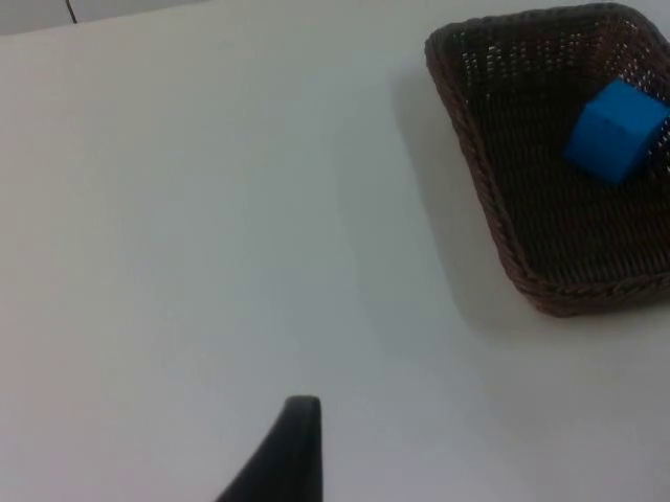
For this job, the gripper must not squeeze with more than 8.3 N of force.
<question>dist the spot at (595, 209) to the blue cube near (617, 130)?</question>
<answer>61 millimetres.</answer>
<question>Check whether the spot at (296, 450) lies at a greater depth than the blue cube near (617, 130).</question>
<answer>No.</answer>
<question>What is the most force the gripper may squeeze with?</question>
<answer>8.3 N</answer>
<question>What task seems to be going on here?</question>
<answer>Moving a block into or out of a basket</answer>
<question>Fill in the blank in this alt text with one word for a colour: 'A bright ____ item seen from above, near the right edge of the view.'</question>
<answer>Blue</answer>
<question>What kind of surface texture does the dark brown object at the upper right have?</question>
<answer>Woven, like wicker</answer>
<question>camera to the basket near (472, 156) distance pls</question>
<answer>461 millimetres.</answer>
